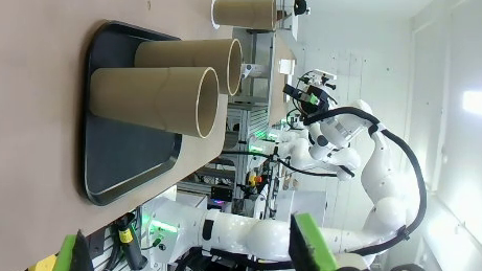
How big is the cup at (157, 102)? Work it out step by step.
True span ≈ 16.8 cm
Endpoints: (89, 102), (216, 102)
Span in the image = 216 − 89 = 127 px
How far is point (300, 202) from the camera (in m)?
2.488
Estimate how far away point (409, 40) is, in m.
3.990
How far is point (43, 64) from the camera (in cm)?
40.5
